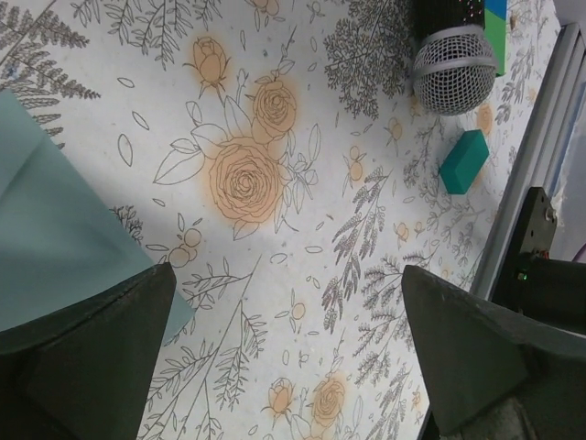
distance from camera to the floral mat seen at [311, 211]?
Answer:
roughly 21.8cm
Is point [504, 138] out past 53cm from the camera?
Answer:
no
How distant is point [409, 212] from the floral mat seen at [311, 211]?
Answer:
roughly 9.0cm
please estimate depth for point [206, 370]
Answer:
roughly 18.3cm
Estimate the depth separation of point [457, 244] relative to point [179, 49].
Answer:
roughly 15.2cm
